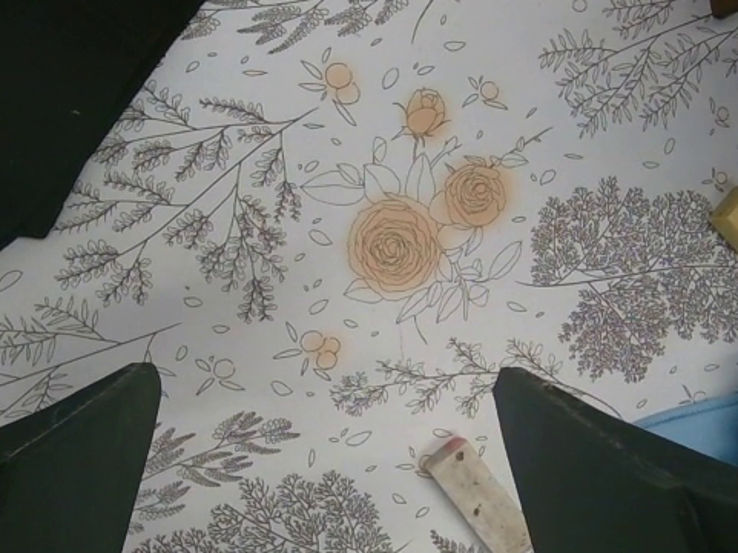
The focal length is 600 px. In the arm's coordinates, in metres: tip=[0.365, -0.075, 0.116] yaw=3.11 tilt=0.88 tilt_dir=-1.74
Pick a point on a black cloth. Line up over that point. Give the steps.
Black cloth: pixel (3, 46)
Going straight down, the gripper lands at: (288, 347)
Offset right in the picture: about -0.102 m
Offset up in the picture: about 0.108 m
Picture right, in the arm's axes = (cos(yaw), sin(yaw)) = (cos(3.11), sin(3.11)) = (-1.000, 0.032)
Picture up, in the arm's axes = (-sin(yaw), cos(yaw)) = (-0.032, -1.000)
Move = offset right * picture right + offset up * picture up = -0.102 * (-1.000, 0.032) + 0.108 * (-0.032, -1.000) = (0.099, -0.111) m
New position = tip + move = (0.365, -0.075) + (0.099, -0.111) = (0.464, -0.186) m
Distance to move = sqrt(0.099^2 + (-0.111)^2) = 0.149 m
Lined up before the move (within 0.02 m)? 0.149 >= 0.02, so no
